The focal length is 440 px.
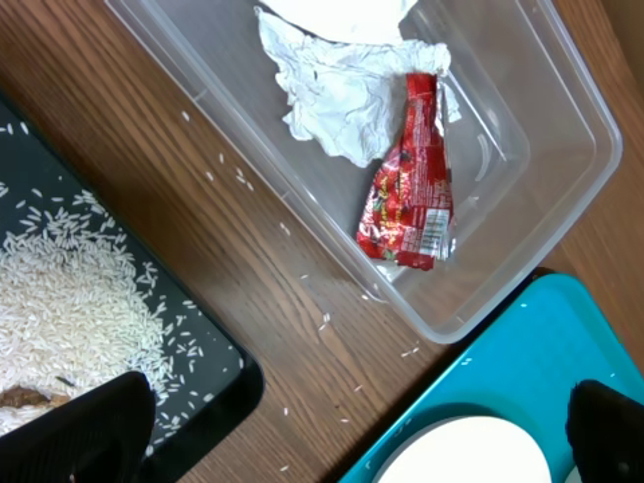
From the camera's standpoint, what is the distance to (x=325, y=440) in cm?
33.5

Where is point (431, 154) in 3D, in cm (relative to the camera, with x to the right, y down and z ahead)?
(7.5, -5.9, 29.4)

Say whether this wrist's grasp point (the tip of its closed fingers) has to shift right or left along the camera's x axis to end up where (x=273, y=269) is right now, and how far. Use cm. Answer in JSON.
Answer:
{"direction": "left", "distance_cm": 4.2}

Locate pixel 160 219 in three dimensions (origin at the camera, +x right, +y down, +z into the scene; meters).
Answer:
(-0.104, -0.014, 0.293)

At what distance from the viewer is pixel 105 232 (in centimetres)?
28.2

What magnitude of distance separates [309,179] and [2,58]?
0.620 ft

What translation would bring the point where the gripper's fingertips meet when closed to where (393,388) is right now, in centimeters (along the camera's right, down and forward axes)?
(5.1, 8.5, 25.2)

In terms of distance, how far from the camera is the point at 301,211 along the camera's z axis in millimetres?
313

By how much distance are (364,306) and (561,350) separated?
0.671ft

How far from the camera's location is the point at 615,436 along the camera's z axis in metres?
0.07

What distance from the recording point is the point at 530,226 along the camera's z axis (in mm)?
270

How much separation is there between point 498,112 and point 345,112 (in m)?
0.13

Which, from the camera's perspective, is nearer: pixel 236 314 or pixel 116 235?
pixel 116 235

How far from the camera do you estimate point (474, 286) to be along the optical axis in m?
0.26

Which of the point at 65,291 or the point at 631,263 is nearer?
the point at 65,291

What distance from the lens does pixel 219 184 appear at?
0.30 metres

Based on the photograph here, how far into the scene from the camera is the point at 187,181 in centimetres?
29.6

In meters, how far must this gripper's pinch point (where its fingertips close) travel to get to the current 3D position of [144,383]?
0.05

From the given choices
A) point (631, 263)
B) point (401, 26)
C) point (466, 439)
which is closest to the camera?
point (401, 26)

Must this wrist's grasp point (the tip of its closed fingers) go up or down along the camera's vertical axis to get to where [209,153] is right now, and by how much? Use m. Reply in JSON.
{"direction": "up", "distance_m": 0.093}

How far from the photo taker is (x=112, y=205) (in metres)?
0.28

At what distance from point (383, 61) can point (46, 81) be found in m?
0.21

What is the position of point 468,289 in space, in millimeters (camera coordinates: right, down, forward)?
(90, 29, 260)

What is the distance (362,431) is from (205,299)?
16.1 centimetres

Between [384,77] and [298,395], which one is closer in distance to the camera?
[384,77]

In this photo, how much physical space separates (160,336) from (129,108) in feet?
0.48

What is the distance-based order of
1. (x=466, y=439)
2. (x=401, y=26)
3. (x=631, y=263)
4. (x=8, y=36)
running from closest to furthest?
(x=8, y=36)
(x=401, y=26)
(x=466, y=439)
(x=631, y=263)
